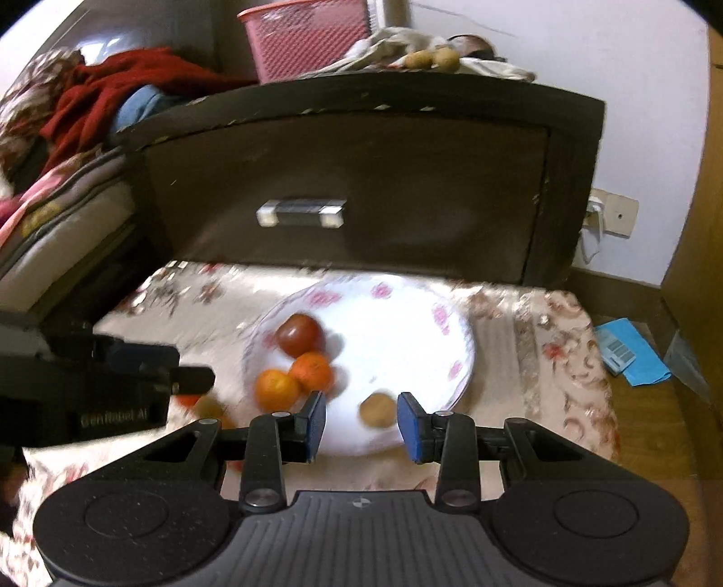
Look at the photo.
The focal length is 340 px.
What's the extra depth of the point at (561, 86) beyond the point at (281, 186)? 0.114 metres.
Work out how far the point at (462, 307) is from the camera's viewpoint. 0.307 metres.
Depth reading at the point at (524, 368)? 0.253 metres.
